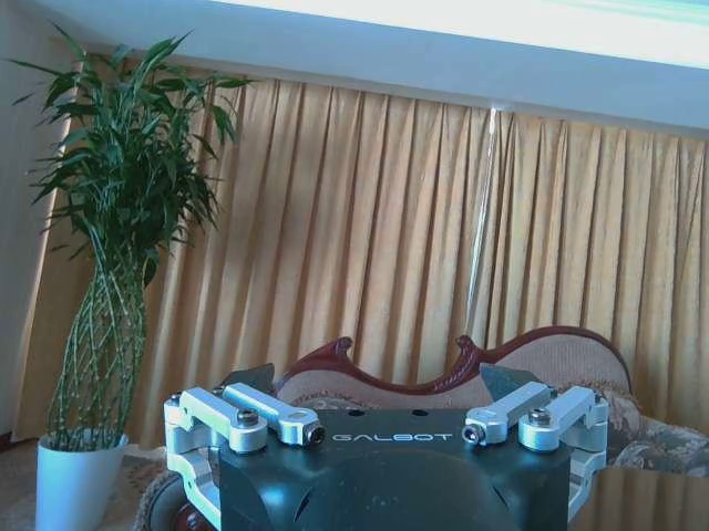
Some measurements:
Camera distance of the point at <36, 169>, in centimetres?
234 cm
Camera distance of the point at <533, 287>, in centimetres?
264 cm
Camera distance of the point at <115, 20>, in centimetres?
211 cm
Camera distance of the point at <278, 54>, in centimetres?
225 cm
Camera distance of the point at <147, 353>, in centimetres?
246 cm
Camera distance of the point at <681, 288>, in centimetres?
266 cm
